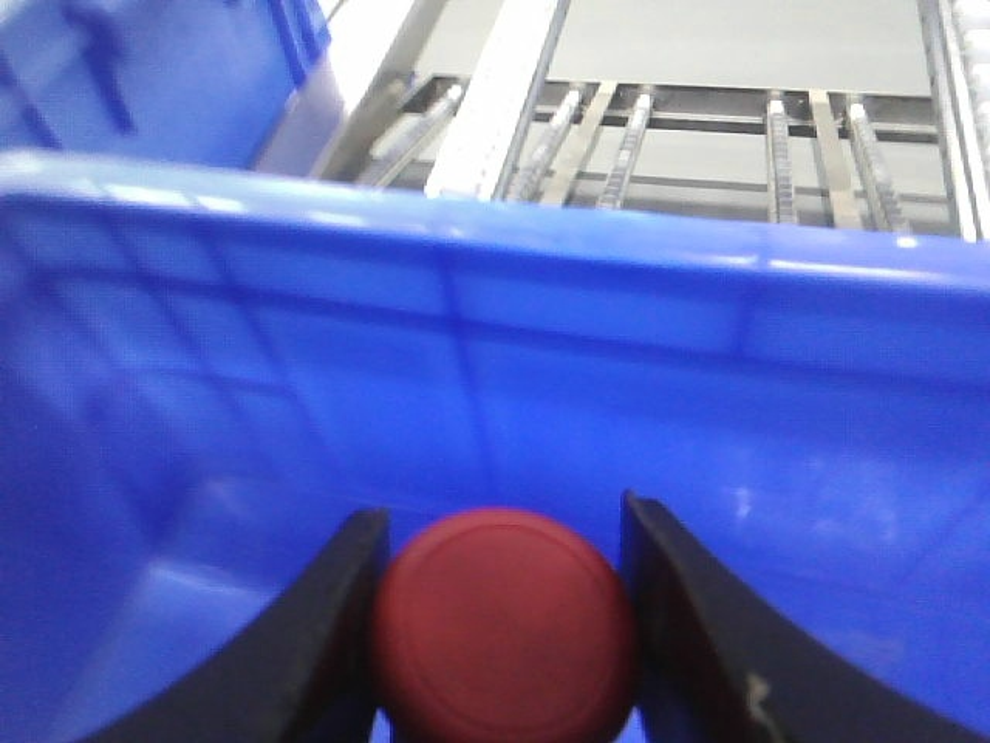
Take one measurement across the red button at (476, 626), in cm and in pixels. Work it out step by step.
True span ≈ 3.5 cm
Edge pixels: (373, 626), (634, 626)
Span in pixels = 634 - 373 = 261 px
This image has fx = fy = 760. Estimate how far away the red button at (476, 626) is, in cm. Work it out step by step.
Depth = focal length × true span / span in pixels = 760 × 3.5 / 261 = 10.2 cm
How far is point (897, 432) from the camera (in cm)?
19.4
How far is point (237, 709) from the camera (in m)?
0.07
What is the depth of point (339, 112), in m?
0.47
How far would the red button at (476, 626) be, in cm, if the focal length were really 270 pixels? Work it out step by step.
Depth = focal length × true span / span in pixels = 270 × 3.5 / 261 = 3.6 cm
